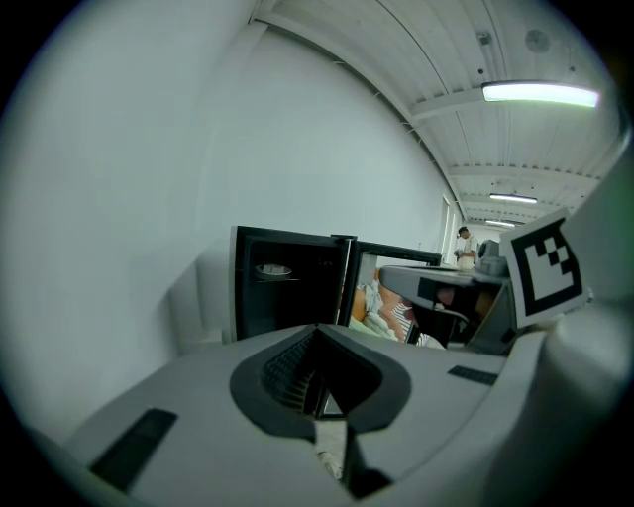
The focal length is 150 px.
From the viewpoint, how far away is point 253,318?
67.1 centimetres

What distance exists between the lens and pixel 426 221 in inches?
86.50

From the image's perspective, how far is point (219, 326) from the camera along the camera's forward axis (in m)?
0.746

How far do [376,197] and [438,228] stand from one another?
2421 millimetres

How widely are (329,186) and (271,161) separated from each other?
0.437 metres

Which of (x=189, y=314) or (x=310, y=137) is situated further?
(x=310, y=137)

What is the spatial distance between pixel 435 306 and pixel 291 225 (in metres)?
0.879

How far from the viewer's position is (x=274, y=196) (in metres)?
0.822

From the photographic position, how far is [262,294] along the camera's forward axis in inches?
26.78

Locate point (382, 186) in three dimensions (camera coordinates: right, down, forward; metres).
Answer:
(0.670, -0.682, 1.378)

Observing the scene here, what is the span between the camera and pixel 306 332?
9.4 centimetres

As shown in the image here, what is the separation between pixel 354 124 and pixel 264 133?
0.852m

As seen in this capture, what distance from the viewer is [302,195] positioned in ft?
3.028

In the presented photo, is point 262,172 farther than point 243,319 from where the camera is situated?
Yes

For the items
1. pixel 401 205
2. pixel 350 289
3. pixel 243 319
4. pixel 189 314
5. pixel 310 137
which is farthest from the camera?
pixel 401 205

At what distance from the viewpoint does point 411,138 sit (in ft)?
5.405

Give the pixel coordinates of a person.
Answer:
(463, 244)

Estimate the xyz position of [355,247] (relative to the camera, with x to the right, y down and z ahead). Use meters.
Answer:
(0.123, -0.021, 0.476)
